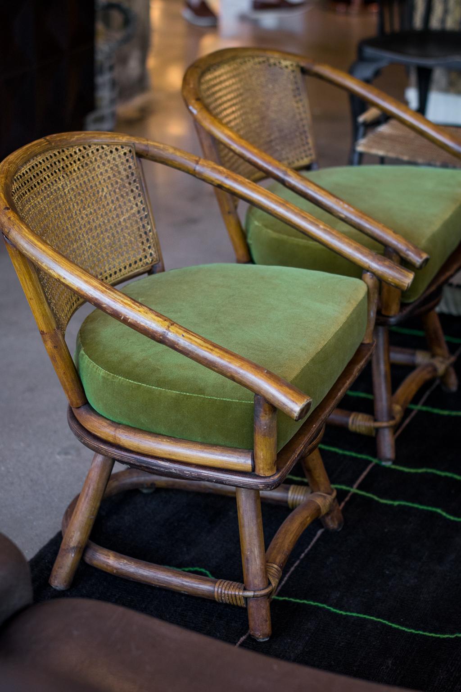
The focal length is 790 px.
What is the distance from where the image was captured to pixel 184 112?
4.39 m

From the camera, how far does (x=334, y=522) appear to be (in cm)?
153

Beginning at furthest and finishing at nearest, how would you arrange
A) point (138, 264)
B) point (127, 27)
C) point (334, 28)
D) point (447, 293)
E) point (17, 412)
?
point (334, 28)
point (127, 27)
point (447, 293)
point (17, 412)
point (138, 264)

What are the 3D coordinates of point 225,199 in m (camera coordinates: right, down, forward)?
(-0.01, -0.30, 1.63)

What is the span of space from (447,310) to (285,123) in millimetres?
811

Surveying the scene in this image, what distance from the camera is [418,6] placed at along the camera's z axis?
4086 mm

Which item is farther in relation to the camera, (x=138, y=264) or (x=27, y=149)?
(x=138, y=264)

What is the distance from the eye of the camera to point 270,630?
1.28 metres

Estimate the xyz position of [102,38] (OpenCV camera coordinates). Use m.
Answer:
(-0.65, -1.56, 4.01)

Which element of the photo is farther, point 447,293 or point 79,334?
point 447,293

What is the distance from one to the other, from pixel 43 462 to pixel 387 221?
0.89 m

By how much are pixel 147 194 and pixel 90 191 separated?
124 mm

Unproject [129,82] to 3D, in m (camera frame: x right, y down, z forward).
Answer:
(-0.59, -1.55, 4.64)

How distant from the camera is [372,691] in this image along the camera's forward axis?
0.71 m

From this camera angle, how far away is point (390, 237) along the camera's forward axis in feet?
4.61

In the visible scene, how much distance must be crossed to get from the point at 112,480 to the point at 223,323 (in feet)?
1.64

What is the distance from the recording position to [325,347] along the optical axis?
3.89 ft

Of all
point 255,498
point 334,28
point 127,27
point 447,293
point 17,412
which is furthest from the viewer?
point 334,28

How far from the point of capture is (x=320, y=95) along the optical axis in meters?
4.86

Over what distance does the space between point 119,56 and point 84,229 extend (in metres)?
3.39

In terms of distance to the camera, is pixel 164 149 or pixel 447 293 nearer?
pixel 164 149

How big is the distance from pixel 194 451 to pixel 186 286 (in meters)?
0.36

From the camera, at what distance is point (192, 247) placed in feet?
9.21
